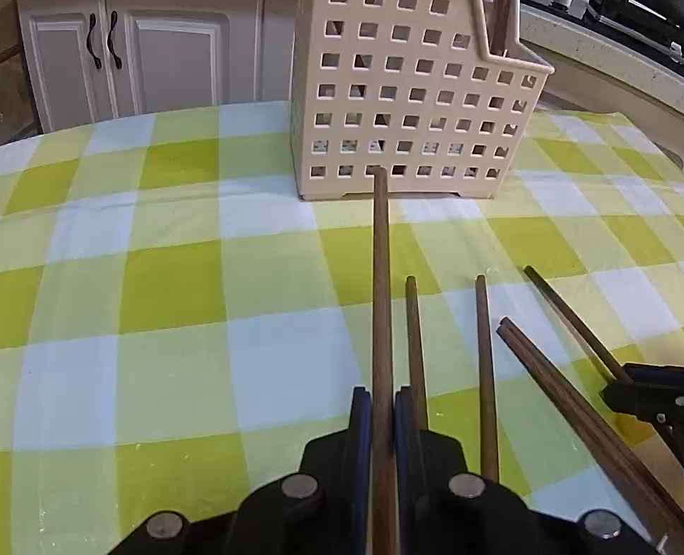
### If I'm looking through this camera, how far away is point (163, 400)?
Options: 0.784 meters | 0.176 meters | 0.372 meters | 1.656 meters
0.176 meters

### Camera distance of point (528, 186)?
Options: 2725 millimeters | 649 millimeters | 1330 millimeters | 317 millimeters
317 millimeters

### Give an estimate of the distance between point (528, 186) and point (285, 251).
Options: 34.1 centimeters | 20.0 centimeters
20.0 centimeters

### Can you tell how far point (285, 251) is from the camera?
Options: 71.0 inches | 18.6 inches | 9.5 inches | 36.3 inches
9.5 inches

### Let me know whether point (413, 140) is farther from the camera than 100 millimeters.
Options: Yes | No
Yes

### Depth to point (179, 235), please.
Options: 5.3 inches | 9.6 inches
9.6 inches

